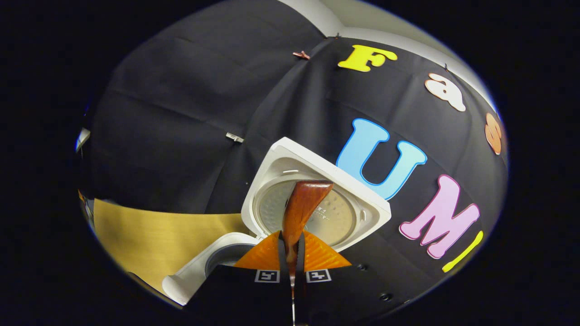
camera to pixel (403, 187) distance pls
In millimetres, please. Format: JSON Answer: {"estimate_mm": 404}
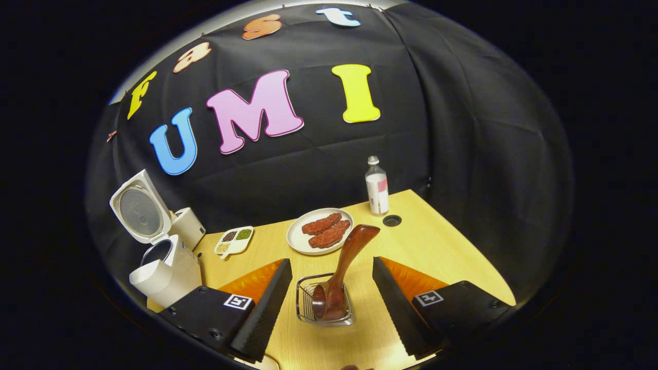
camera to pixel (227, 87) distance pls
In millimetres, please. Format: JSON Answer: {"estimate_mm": 430}
